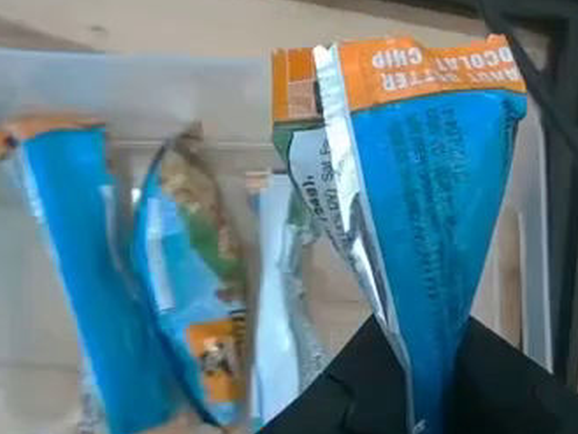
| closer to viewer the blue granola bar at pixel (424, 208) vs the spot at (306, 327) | the blue granola bar at pixel (424, 208) |
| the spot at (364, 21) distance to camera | 25.3 cm |
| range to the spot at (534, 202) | 24.1 cm |
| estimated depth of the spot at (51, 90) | 24.6 cm |
